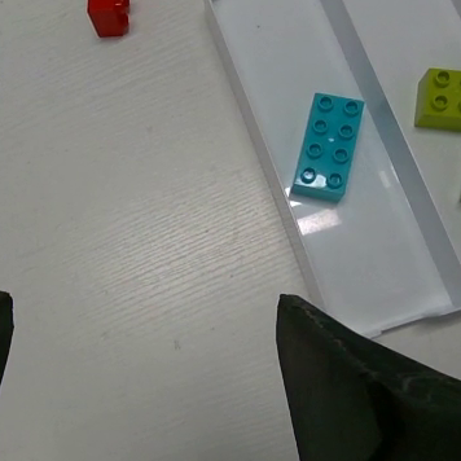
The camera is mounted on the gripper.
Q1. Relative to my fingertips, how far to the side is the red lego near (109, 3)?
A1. 3.1cm left

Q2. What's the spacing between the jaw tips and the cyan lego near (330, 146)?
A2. 21.7cm

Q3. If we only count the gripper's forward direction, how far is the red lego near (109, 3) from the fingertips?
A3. 26.9cm

